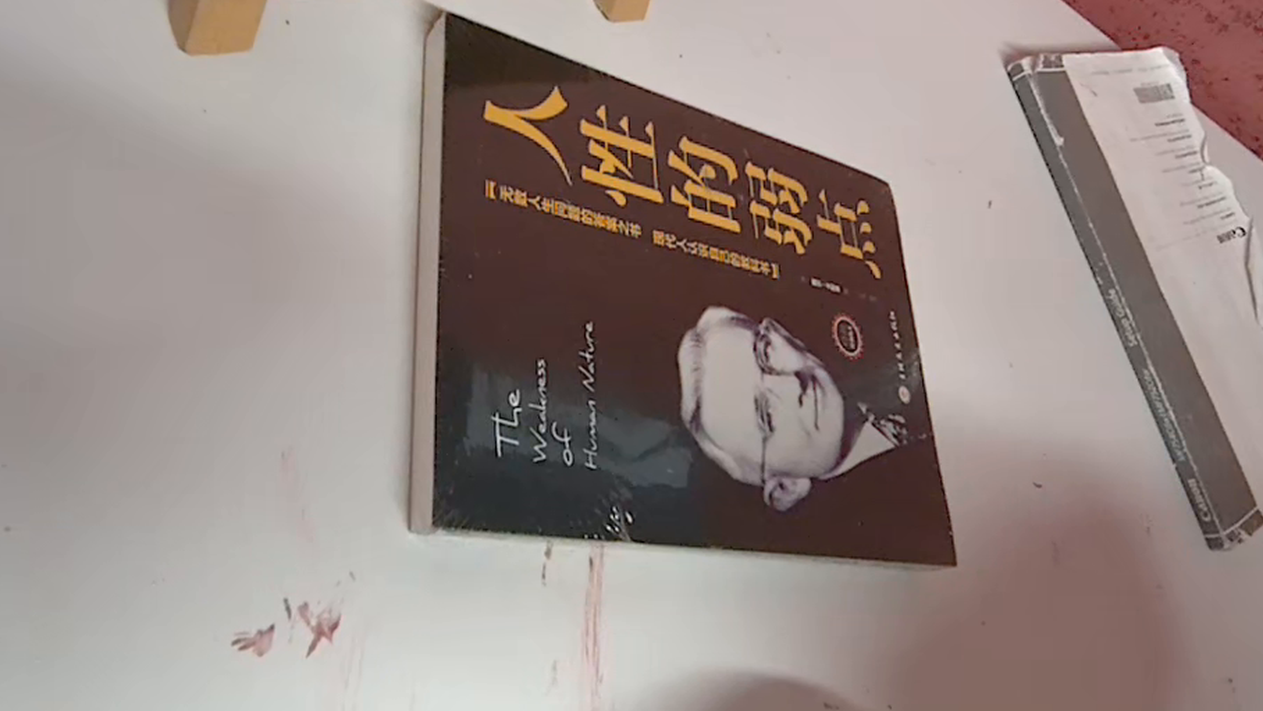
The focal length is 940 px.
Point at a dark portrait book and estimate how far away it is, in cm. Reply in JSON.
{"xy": [669, 376], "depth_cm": 29.0}
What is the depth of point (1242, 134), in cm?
71.9
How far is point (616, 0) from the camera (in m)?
0.34
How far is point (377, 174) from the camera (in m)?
0.27
